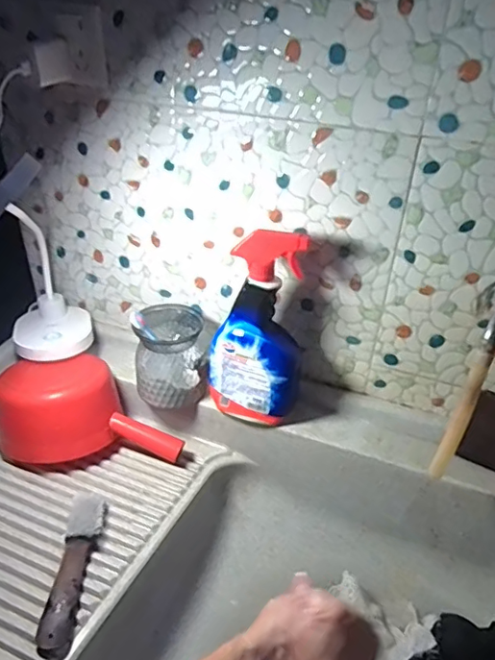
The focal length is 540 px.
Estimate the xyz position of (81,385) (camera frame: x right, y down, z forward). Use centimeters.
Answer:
(-23.4, 7.9, 74.4)

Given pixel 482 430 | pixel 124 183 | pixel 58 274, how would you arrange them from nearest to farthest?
pixel 482 430
pixel 124 183
pixel 58 274

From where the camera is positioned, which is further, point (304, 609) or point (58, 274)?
point (58, 274)

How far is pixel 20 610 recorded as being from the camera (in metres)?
0.547

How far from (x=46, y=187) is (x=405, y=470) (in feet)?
2.183

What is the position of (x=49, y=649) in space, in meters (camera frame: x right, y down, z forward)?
(-0.199, 0.321, 0.506)

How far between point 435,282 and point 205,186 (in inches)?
12.57

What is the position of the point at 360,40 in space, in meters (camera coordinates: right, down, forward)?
(0.114, -0.290, 0.574)

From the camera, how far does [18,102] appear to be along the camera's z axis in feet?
2.527

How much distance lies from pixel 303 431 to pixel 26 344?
17.40 inches

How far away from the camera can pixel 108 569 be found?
1.987 ft

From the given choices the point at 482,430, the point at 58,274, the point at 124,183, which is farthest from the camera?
the point at 58,274

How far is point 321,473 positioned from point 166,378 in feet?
0.878

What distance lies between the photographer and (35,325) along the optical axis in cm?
86.1

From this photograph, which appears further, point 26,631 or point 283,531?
point 283,531

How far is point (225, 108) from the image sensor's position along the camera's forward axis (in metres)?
0.671

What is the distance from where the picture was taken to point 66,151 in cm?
78.0

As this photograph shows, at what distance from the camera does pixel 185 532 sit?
704 millimetres

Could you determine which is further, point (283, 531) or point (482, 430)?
point (283, 531)

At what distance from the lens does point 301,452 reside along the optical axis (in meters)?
0.780

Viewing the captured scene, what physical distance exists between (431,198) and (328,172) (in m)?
0.120

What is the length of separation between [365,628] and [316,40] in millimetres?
586

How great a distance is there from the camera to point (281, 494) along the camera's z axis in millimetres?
812
